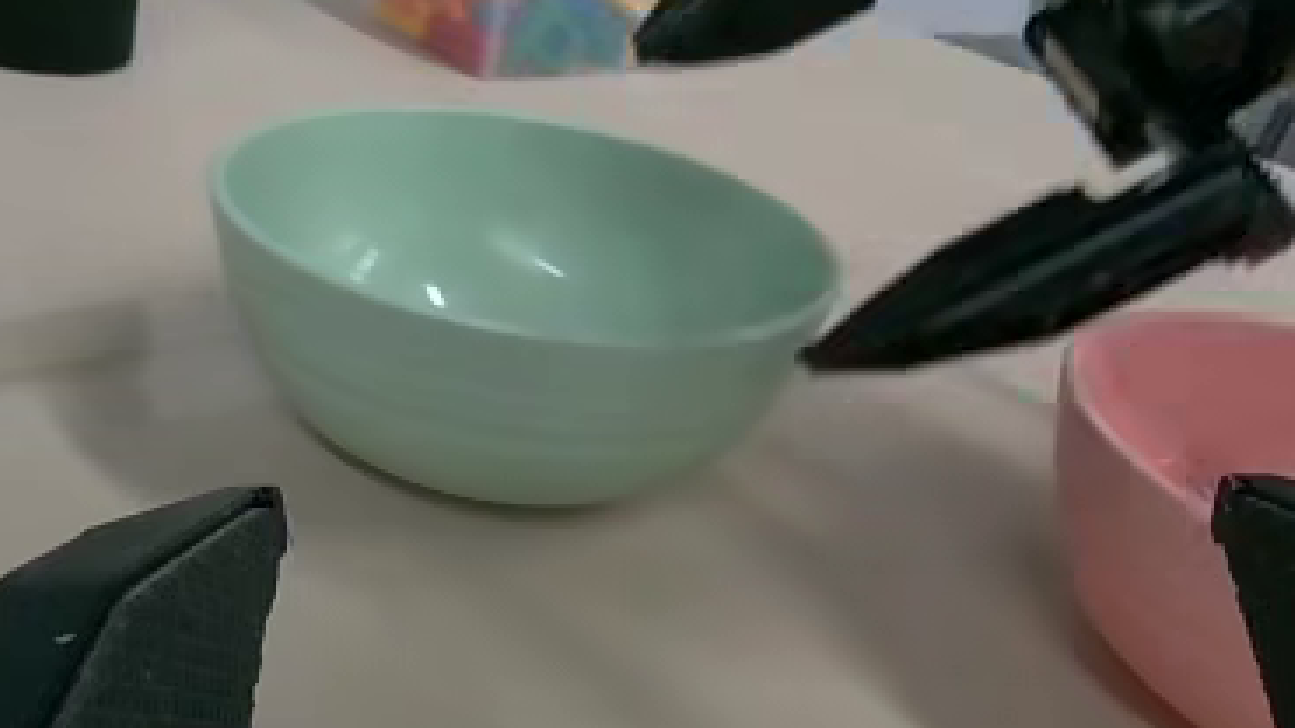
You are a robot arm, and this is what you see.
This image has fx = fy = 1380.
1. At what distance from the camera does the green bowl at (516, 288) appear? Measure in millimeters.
about 364 mm
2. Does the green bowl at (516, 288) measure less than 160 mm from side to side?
yes
